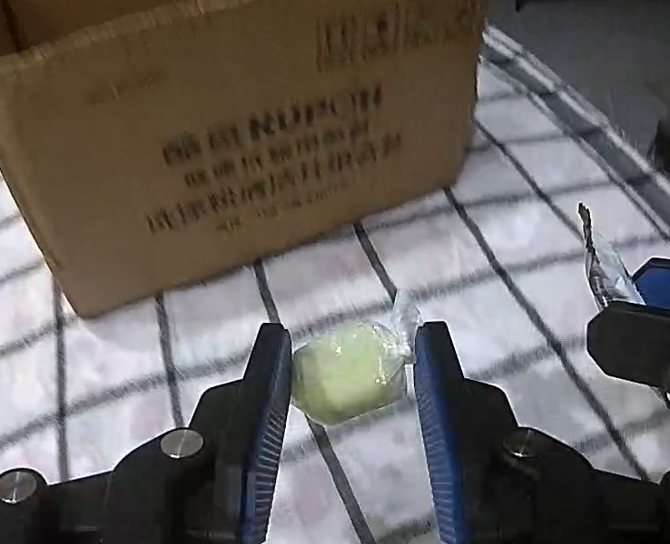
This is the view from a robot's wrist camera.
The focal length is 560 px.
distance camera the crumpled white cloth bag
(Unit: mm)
I don't see a crumpled white cloth bag.

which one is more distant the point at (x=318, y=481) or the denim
The camera can't see the denim from here.

